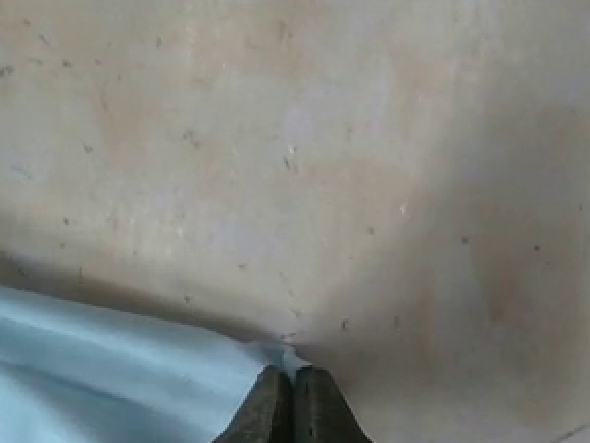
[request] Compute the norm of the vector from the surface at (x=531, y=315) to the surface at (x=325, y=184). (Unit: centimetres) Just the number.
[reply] 4.1
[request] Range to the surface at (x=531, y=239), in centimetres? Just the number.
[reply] 12.9
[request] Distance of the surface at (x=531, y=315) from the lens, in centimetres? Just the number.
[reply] 13.1
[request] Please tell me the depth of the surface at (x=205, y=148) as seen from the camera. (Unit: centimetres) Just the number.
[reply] 14.7
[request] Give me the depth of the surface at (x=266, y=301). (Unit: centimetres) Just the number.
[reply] 15.0
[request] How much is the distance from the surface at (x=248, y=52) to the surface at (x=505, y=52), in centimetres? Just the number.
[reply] 4.3
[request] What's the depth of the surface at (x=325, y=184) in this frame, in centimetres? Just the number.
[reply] 14.0
